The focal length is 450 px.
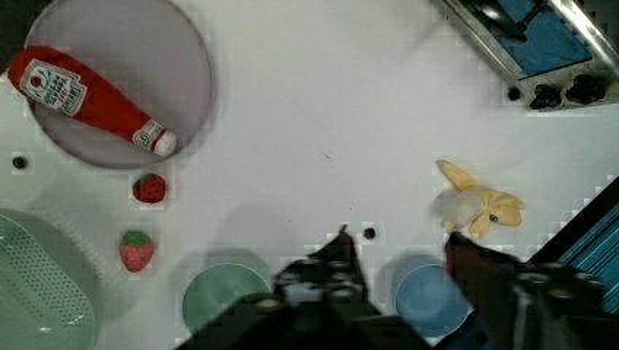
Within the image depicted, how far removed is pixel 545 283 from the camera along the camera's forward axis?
122mm

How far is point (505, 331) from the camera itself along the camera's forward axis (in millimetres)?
125

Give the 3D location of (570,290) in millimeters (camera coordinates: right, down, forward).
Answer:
(66, 32, 118)

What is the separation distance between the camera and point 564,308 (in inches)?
4.17

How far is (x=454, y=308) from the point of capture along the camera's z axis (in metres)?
0.571

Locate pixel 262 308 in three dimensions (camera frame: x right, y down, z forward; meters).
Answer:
(-0.012, 0.031, 0.102)

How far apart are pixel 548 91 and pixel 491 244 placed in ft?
0.660

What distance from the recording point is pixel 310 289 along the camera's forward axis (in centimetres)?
11.3

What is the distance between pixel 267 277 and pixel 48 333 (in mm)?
250

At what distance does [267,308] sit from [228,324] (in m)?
0.010

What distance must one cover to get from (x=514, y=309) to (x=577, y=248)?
61.0 centimetres

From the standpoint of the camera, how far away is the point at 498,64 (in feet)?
1.782

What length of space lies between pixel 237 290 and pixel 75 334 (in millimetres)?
182

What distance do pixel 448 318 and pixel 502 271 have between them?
0.480m

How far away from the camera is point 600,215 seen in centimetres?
63.8

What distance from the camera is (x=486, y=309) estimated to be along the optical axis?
13.5 centimetres

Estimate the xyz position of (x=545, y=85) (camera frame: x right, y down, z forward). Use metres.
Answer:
(0.257, -0.095, 0.507)

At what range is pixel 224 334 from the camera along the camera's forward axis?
0.091 meters
